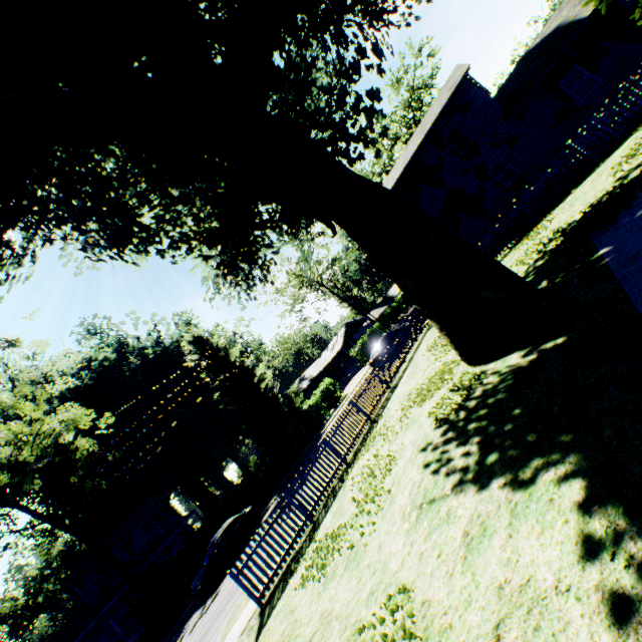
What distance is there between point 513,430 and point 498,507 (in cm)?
131

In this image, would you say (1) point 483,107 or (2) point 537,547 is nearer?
(2) point 537,547

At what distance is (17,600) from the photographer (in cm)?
5928

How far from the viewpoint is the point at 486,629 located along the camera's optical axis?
299cm

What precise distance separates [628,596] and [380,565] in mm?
3798

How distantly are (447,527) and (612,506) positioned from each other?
2252 millimetres

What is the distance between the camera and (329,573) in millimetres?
6645

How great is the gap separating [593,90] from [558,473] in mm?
22208

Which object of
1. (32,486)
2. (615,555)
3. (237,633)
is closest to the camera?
(615,555)

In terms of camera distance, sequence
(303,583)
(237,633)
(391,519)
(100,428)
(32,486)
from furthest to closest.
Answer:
(100,428), (32,486), (237,633), (303,583), (391,519)

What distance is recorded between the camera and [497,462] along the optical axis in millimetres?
4641

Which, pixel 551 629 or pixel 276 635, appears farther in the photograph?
pixel 276 635

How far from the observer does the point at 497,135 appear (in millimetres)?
19438

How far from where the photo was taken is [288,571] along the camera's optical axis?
28.9 feet

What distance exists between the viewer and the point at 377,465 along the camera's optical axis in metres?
8.84

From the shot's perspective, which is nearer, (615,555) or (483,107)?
(615,555)

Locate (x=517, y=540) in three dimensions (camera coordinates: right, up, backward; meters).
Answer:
(2.08, -2.33, -3.41)

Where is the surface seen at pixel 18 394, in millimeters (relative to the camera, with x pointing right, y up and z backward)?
(-18726, -4565, -19875)

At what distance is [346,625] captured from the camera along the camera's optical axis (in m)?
4.85

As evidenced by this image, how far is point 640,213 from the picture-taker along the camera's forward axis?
6.61 m

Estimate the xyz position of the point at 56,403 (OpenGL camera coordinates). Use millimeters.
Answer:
(-32423, -10151, -39375)

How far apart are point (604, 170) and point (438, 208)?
37.6ft

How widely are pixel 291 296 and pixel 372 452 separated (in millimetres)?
66311
